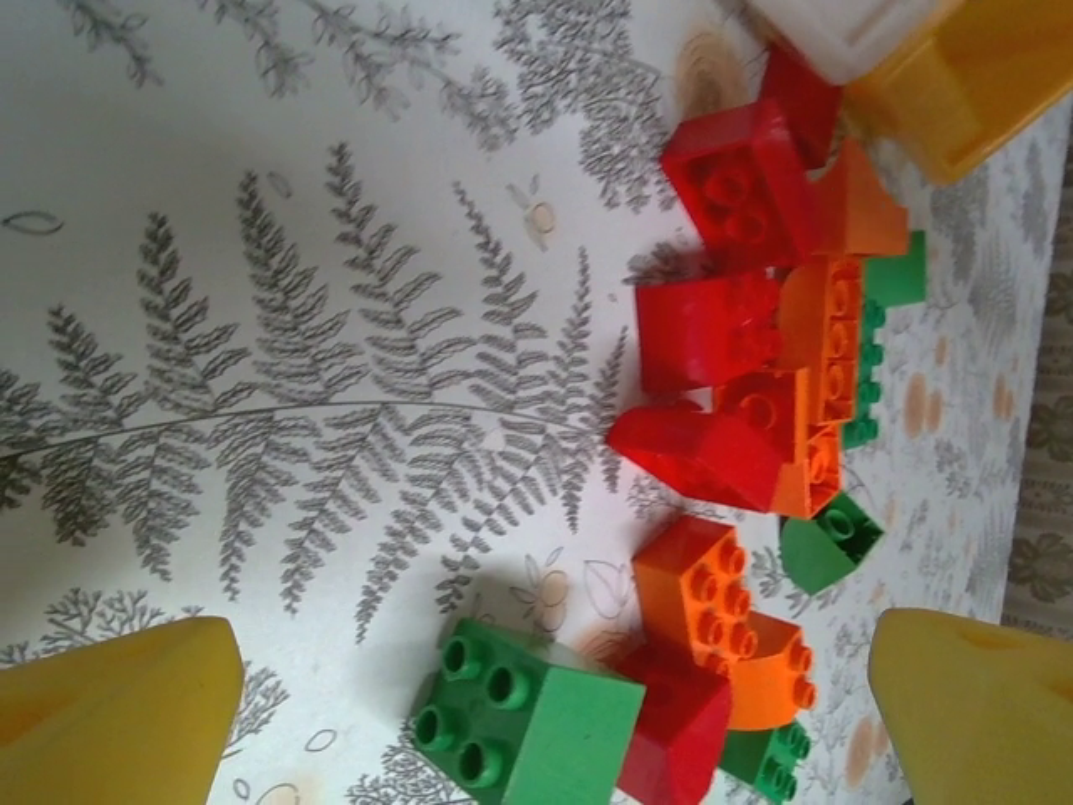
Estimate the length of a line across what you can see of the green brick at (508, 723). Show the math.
Physical size: about 5.0 cm
Opposite edges: (428, 691), (621, 769)
Size in the image = sqrt((621 - 428)^2 + (769 - 691)^2) = 208 px
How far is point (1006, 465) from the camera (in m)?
0.582
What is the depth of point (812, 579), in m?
0.272
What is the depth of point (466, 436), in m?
0.156
